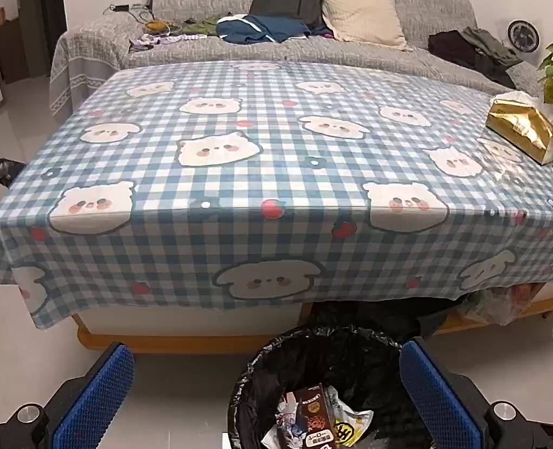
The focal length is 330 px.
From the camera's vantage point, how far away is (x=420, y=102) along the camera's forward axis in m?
0.631

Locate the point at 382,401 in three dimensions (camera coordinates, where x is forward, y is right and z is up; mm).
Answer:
(448, 169, -274)

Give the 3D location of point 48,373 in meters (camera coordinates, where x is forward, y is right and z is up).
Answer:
(0.579, -0.535, -0.337)

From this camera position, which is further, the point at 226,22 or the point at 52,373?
the point at 226,22

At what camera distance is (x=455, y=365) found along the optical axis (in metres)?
0.662

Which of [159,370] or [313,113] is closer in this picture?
[313,113]

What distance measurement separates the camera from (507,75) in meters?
1.318

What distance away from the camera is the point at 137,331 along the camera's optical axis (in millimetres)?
503

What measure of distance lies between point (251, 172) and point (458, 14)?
82.24 inches

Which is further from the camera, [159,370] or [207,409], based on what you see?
[159,370]

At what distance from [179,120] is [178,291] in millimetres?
253

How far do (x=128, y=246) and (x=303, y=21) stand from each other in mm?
1500

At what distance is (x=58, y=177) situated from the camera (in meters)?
0.350

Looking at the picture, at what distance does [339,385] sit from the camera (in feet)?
1.654

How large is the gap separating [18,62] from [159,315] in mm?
3920

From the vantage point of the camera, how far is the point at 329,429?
17.06 inches

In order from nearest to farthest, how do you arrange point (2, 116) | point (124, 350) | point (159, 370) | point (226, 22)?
point (124, 350)
point (159, 370)
point (226, 22)
point (2, 116)

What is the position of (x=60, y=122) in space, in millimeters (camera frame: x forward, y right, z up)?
(1102, -872, 440)

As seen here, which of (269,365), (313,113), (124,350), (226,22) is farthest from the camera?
(226,22)

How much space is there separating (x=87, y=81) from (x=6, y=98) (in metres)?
2.464

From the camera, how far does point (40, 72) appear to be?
8.648ft

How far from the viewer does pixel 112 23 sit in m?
1.061

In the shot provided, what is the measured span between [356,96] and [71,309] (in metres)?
0.609
